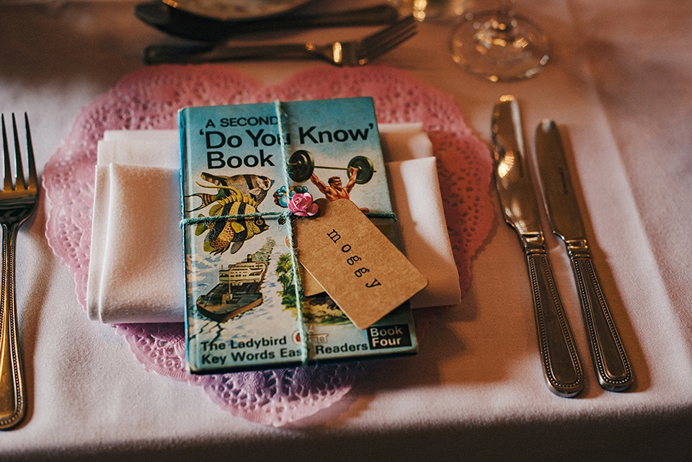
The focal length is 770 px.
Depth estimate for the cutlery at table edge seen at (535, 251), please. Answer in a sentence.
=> The cutlery at table edge seen at (535, 251) sits about 450mm away.
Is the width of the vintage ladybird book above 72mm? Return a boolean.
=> true
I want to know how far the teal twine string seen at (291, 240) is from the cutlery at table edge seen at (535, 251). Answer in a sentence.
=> They're about 146mm apart.
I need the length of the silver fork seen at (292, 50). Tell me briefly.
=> 193mm or so.
